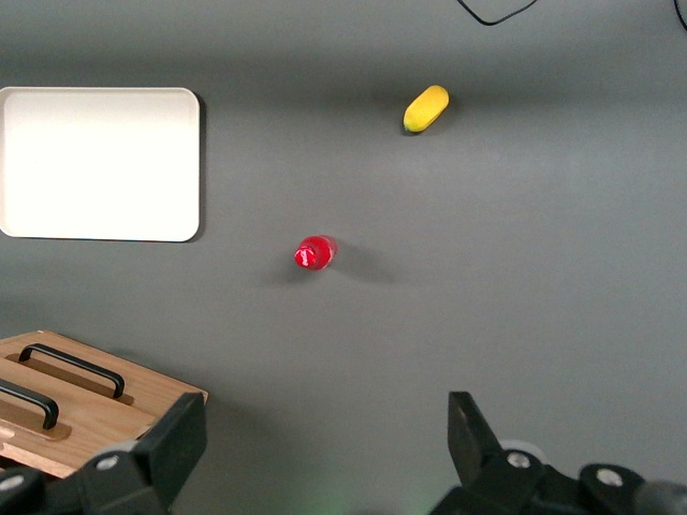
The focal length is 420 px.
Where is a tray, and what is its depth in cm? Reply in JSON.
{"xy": [101, 161], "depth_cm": 73.7}
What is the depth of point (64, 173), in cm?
74.3
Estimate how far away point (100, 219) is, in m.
0.74
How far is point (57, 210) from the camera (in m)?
0.75
